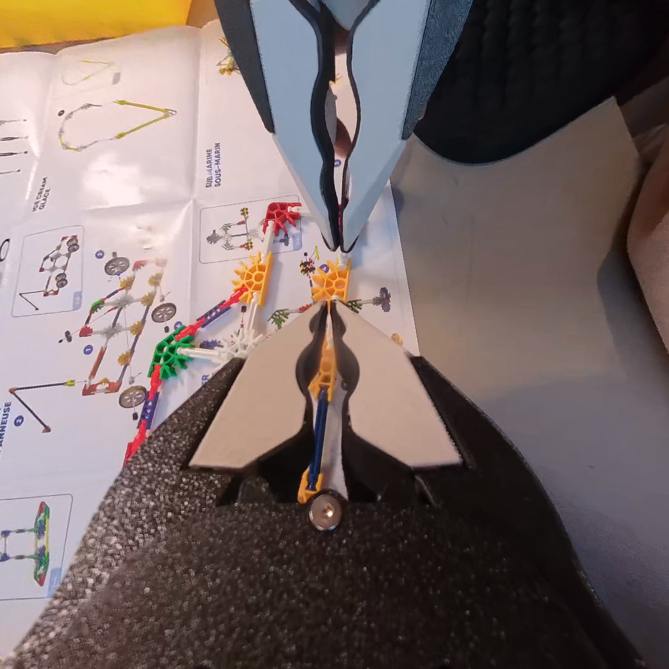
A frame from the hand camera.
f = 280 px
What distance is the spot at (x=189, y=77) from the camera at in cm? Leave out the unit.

24.1

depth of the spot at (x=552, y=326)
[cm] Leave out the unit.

16.1

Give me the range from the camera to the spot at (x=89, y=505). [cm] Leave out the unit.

16.5

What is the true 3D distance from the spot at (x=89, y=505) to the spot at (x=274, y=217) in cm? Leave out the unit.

21.2

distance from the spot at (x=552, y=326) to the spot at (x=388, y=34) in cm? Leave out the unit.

15.9

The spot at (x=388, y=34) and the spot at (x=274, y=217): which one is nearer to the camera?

spot at (x=388, y=34)

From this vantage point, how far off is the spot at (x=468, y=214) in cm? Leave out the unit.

18.4

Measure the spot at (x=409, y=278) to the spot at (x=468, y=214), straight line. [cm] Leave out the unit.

6.0

